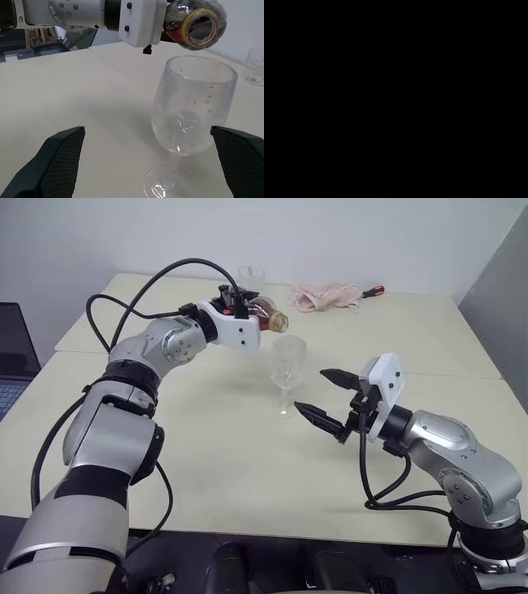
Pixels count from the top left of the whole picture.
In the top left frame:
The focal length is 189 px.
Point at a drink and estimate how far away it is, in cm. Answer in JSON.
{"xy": [203, 13], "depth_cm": 15.3}
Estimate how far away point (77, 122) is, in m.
0.359
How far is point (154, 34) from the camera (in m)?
0.178
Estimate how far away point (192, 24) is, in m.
0.161
